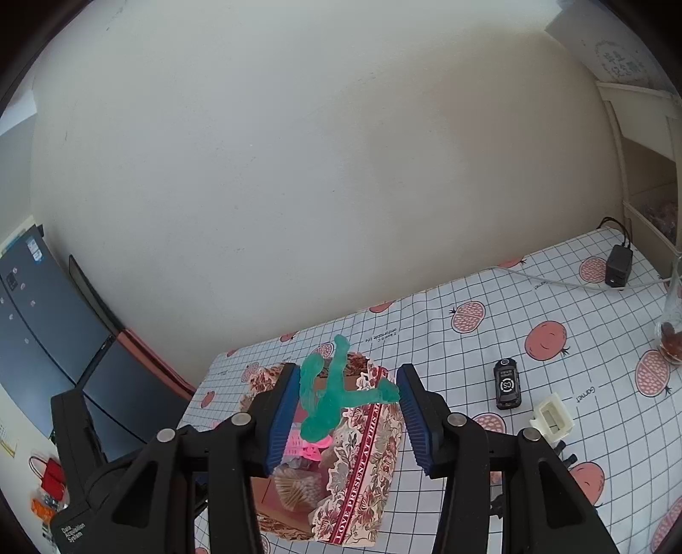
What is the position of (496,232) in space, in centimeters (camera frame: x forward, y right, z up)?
(47.0, 31.6, 14.2)

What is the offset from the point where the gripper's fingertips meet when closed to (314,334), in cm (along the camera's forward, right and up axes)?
(52.8, -8.0, -4.9)

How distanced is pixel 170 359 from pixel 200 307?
77.2 centimetres

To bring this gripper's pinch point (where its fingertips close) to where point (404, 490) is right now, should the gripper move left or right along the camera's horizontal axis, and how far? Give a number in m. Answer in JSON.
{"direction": "right", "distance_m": 0.074}

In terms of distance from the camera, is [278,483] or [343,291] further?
[343,291]

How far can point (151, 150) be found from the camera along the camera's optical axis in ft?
1.624

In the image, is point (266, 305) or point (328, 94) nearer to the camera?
point (328, 94)

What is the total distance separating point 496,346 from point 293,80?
0.586 meters

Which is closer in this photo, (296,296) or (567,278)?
(567,278)

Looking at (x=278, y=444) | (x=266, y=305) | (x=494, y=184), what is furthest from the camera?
(x=266, y=305)

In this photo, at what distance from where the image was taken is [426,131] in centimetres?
38.4

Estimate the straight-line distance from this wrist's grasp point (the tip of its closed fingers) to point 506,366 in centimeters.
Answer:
27.0

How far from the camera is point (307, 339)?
2.164 ft

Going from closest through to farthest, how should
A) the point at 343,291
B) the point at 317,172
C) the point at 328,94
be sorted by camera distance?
the point at 328,94 < the point at 317,172 < the point at 343,291

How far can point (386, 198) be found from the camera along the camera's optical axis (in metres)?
0.492

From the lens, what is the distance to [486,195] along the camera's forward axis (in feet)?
1.412

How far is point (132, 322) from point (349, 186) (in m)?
1.519

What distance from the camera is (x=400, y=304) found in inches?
21.73

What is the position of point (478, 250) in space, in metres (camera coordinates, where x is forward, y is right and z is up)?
(0.508, 0.287, 0.108)

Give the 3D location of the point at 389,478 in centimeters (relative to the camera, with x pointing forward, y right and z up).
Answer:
(27.7, 5.6, -22.8)

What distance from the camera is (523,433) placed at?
0.061m

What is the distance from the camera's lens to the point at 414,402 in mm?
89

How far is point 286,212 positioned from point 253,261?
0.615 ft

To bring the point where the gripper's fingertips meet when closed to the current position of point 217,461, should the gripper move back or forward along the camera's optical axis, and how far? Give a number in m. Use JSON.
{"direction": "back", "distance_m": 0.075}

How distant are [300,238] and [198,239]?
0.334 m

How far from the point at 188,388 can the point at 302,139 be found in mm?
1754

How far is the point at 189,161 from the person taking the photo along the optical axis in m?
0.510
